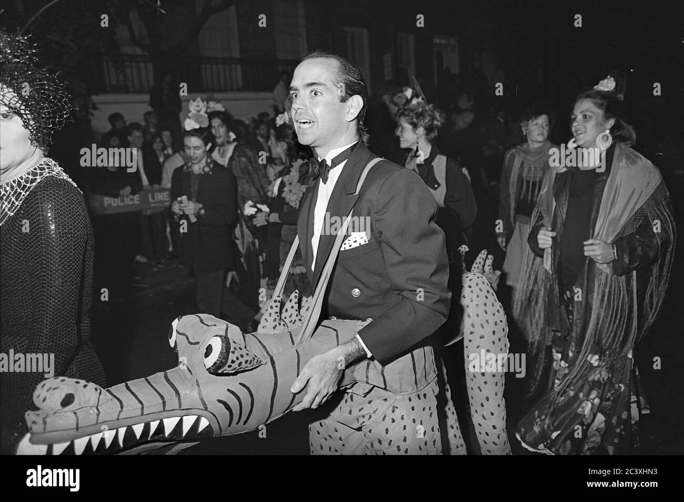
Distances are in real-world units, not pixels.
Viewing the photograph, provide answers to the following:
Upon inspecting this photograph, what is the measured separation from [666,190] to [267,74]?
171 cm

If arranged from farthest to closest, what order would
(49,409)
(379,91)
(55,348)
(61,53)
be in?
(379,91) → (61,53) → (55,348) → (49,409)

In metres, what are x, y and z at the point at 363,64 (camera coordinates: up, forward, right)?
(0.80, 2.62, 0.09)

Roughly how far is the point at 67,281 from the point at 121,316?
569 mm

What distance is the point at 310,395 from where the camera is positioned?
1.52 m

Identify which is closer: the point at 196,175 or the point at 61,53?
the point at 61,53

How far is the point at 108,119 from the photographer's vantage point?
2.37m

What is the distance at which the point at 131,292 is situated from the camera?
240cm

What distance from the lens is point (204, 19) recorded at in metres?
2.48

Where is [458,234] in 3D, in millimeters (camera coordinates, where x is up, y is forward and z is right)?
(75, 2715, 518)

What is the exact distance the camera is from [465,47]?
2619mm

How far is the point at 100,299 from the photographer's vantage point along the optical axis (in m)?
2.26

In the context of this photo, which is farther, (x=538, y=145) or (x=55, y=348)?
(x=538, y=145)

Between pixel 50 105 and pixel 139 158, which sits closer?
pixel 50 105

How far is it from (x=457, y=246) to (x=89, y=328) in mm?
1518

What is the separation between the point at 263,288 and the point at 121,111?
3.30ft

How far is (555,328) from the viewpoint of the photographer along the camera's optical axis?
2.66 meters

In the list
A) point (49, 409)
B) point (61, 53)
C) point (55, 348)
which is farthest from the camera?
point (61, 53)

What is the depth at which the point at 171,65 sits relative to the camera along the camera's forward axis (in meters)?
2.52

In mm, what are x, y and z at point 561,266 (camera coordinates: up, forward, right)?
(-65, 2617, 940)

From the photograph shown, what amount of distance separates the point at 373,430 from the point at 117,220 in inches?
51.7

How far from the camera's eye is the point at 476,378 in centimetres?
195

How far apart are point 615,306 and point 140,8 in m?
2.24
